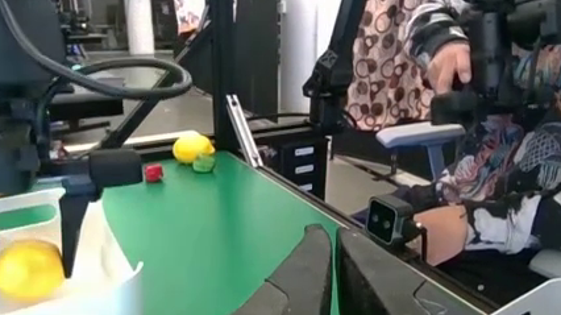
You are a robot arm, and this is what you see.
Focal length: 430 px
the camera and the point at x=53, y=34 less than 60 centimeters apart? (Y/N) Y
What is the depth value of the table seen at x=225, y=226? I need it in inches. roughly 20.9 inches
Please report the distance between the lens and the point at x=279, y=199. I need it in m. roughly 0.604 meters
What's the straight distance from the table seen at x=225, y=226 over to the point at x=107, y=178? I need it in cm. roughly 21.9 centimeters
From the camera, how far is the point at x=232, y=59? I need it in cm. roughly 80.0 centimeters
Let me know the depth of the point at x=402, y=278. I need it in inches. roughly 2.9 inches
